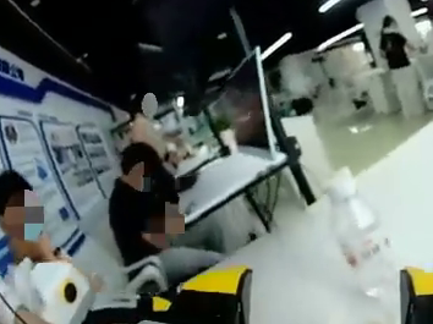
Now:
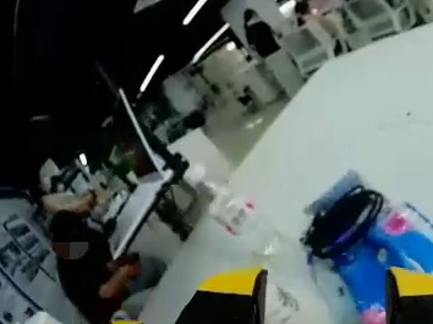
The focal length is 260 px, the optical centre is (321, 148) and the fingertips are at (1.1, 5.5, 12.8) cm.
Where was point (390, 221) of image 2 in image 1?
out of view
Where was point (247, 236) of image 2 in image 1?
[366, 272]
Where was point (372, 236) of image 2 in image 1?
out of view
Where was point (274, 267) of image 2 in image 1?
[378, 315]
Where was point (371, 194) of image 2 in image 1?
out of view
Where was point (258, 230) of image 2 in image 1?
[380, 269]
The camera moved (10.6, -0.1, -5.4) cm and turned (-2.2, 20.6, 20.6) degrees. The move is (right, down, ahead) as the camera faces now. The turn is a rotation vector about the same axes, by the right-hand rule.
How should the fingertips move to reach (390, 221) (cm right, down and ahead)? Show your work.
Same point in image 1: out of view, so can't triangulate
Depth by eye ≈ 26.7 cm
Right of the camera ≈ 7.5 cm
Down from the camera ≈ 8.0 cm
From the fingertips = (right, down, depth) − fingertips = (7.5, 8.0, 26.7) − (1.1, 5.5, 12.8) = (6.4, 2.5, 13.9) cm
Between the fingers? no
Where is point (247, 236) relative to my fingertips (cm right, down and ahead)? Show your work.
Same point in image 1: (366, 272)
Lens distortion: too large to triangulate
Depth by eye ≈ 35.1 cm
Right of the camera ≈ -10.7 cm
Down from the camera ≈ 12.8 cm
From the fingertips = (right, down, depth) − fingertips = (-10.7, 12.8, 35.1) − (1.1, 5.5, 12.8) = (-11.8, 7.3, 22.3) cm
Between the fingers? no
